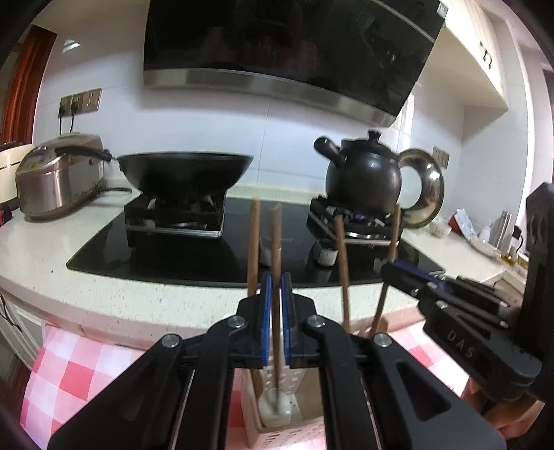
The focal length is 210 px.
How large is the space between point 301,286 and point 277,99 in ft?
2.14

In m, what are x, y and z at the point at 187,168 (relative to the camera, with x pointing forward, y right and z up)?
(0.323, -0.147, 0.098)

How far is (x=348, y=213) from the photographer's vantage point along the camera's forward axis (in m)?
0.49

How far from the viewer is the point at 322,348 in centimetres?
6.7

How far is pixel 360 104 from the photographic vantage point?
2.034 ft

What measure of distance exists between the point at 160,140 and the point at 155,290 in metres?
0.61

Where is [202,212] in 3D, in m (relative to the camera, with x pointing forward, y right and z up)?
(0.402, -0.146, 0.032)

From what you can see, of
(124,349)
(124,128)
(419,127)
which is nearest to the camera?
(124,349)

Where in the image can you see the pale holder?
(262, 437)

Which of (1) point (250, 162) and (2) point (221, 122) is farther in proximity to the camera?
(2) point (221, 122)

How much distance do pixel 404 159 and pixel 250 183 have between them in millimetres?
604

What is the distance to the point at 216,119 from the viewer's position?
65.2 centimetres

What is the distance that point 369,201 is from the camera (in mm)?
480

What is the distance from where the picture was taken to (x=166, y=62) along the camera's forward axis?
0.43 m

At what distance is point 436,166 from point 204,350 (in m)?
0.81

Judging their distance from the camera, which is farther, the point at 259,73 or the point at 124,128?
the point at 124,128

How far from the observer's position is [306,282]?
0.32 meters

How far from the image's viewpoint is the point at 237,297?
0.879 ft
